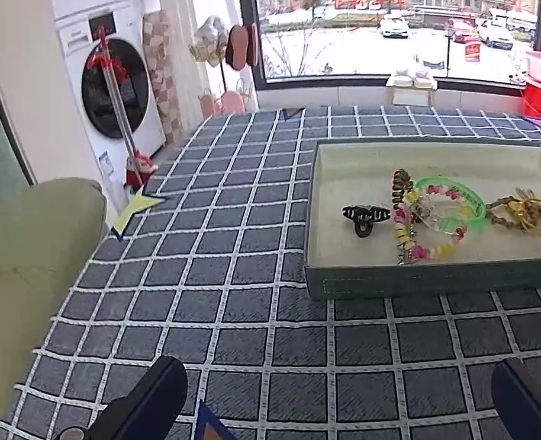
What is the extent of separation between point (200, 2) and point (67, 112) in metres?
1.22

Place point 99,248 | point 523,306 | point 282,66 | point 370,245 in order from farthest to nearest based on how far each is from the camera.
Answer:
point 282,66
point 99,248
point 370,245
point 523,306

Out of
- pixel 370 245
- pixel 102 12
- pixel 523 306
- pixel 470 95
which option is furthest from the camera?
pixel 470 95

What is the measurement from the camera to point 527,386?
0.226ft

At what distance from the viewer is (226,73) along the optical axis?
6.356ft

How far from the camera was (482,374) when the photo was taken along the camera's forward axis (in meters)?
0.19

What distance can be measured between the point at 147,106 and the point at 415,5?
61.56 inches

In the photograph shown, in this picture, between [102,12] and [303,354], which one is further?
[102,12]

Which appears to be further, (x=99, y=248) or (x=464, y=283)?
(x=99, y=248)

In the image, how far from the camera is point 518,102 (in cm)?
173.7

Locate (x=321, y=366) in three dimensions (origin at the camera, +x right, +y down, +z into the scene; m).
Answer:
(0.031, 0.095, 0.222)

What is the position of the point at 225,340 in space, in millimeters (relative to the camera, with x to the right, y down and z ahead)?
(-35, 86, 255)

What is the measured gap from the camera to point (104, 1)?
135.2 centimetres

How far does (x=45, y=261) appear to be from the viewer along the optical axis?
1.753 feet

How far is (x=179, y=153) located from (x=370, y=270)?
38.3 cm

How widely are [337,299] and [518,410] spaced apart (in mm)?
198

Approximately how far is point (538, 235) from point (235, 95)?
178.2cm

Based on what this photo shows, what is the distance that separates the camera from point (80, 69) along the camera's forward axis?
1.30m

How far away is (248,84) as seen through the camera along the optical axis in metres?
2.05

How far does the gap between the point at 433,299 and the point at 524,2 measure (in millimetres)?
2204

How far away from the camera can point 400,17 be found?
1.77 metres

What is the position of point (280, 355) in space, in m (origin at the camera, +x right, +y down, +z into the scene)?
(0.005, 0.091, 0.235)

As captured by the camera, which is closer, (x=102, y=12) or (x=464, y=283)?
(x=464, y=283)
